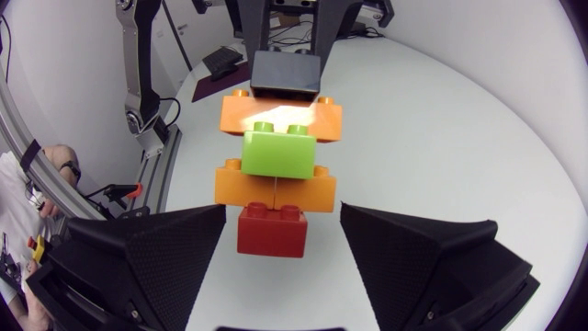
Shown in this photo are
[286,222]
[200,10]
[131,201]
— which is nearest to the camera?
[286,222]

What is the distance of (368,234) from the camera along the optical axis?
0.265ft

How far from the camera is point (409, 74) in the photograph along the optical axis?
19.69 inches

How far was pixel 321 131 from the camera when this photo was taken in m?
0.106

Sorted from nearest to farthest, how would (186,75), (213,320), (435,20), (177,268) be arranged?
1. (177,268)
2. (213,320)
3. (435,20)
4. (186,75)

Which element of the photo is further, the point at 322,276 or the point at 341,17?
the point at 322,276

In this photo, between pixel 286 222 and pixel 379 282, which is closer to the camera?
pixel 379 282

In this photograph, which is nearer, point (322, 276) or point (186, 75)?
point (322, 276)

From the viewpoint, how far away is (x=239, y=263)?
9.69 inches

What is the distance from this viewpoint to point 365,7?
12.9cm

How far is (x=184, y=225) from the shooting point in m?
0.071

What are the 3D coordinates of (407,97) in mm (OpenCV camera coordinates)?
(287, -137, 422)

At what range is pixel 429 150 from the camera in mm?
301

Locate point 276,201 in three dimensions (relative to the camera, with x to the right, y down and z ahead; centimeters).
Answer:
(-0.5, 2.4, 10.7)

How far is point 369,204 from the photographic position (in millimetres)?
266

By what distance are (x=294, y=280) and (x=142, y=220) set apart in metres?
0.209

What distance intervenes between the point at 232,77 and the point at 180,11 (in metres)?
2.269

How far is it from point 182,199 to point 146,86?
0.254 meters

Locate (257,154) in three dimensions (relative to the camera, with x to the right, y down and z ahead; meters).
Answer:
(-0.012, 0.000, 0.089)

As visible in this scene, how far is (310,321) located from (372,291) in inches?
6.47

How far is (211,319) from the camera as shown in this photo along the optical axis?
0.626 feet

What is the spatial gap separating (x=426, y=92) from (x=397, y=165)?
0.274m

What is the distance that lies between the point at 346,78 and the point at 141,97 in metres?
0.517
